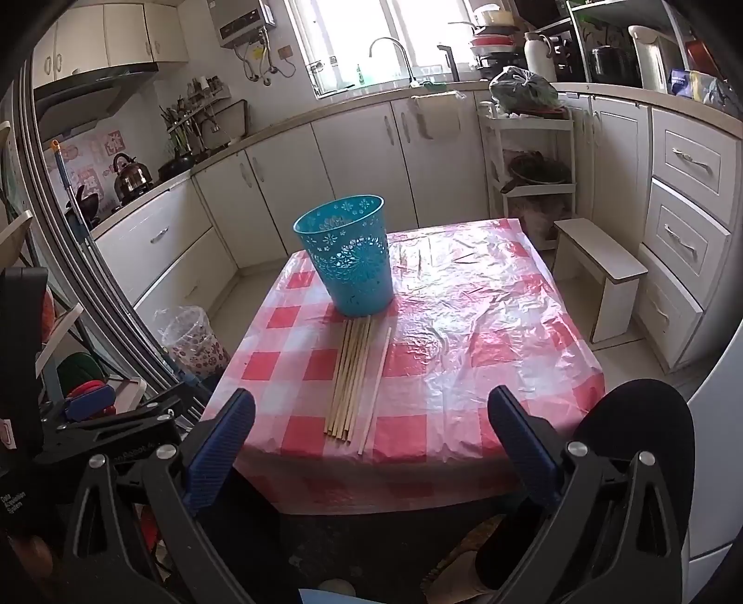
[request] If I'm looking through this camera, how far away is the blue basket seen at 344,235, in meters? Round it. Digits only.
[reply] 0.33
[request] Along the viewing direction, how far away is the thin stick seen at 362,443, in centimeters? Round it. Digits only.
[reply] 27
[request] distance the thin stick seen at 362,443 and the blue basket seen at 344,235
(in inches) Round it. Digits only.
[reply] 9
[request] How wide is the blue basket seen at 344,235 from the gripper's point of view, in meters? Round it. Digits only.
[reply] 0.10
